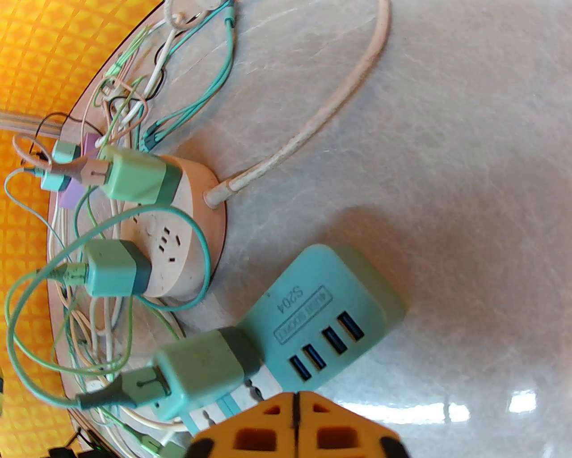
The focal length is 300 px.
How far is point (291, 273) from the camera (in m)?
0.13
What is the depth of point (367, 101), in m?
0.14
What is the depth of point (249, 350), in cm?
13.1
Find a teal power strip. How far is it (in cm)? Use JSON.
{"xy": [330, 306], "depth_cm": 11.7}
